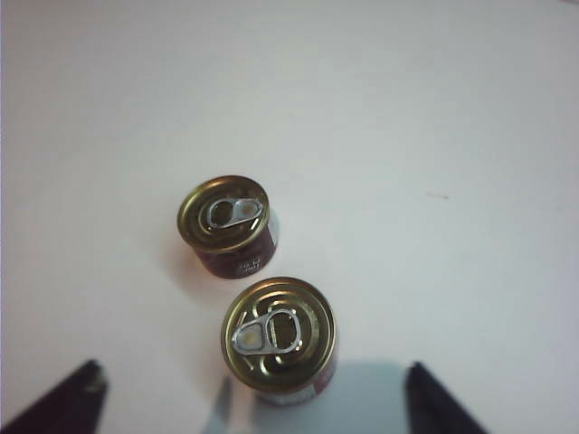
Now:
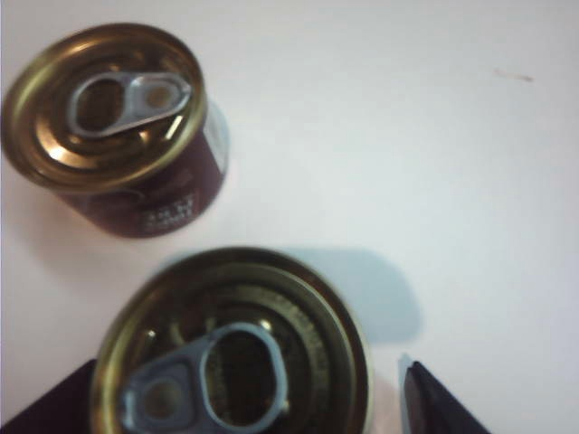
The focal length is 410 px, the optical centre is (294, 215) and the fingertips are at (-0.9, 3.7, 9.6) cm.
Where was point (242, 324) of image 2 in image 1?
[283, 310]
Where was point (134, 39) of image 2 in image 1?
[237, 182]
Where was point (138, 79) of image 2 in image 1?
[239, 201]
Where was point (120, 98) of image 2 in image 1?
[231, 210]
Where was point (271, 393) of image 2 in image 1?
[294, 337]
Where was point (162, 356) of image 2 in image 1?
[249, 322]
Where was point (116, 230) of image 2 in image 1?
[220, 274]
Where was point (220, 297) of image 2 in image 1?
[274, 298]
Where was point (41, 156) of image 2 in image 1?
[194, 235]
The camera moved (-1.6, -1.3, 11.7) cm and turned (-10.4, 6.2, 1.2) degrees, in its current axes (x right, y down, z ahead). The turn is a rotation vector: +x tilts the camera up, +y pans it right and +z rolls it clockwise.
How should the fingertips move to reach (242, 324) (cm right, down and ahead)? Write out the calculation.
Match in image 1: (283, 310)
Lens distortion: small
Corrected for the turn = (283, 310) rotated by (10.4, -6.2, -1.2) degrees = (240, 235)
Parallax in y = 235 - 324 = -89 px
Pixels from centre = 235 - 215 = 20 px
Depth = (focal length · move down - pixels from centre · move ahead) / parallax = (410 · (-1.3) - 20 · 11.7) / (-89) = (-533 - 234) / (-89) = -767 / (-89) = 8.6 cm
Right of the camera = (x - centre x) · depth / focal length = (242 - 294) · 8.6 / 410 = -1.1 cm
Down from the camera = (y - centre y) · depth / focal length = (324 - 215) · 8.6 / 410 = 2.3 cm
Offset = (right, down, depth) - fingertips = (-1.1, 2.3, 8.6) - (-0.9, 3.7, 9.6) = (-0.2, -1.4, -1.0) cm
Is that point where the fingertips would close? maybe
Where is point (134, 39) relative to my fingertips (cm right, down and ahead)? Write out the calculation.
Match in image 1: (237, 182)
Lens distortion: small
Corrected for the turn = (237, 182) rotated by (10.4, -6.2, -1.2) degrees = (187, 105)
Parallax in y = 105 - 39 = 66 px
Pixels from centre = 105 - 215 = -110 px
Depth = (focal length · move down - pixels from centre · move ahead) / parallax = (410 · (-1.3) - (-110) · 11.7) / 66 = (-533 - (-1287)) / 66 = 754 / 66 = 11.4 cm
Right of the camera = (x - centre x) · depth / focal length = (134 - 294) · 11.4 / 410 = -4.4 cm
Down from the camera = (y - centre y) · depth / focal length = (39 - 215) · 11.4 / 410 = -4.9 cm
Offset = (right, down, depth) - fingertips = (-4.4, -4.9, 11.4) - (-0.9, 3.7, 9.6) = (-3.5, -8.6, 1.8) cm
Is that point where the fingertips would close? no
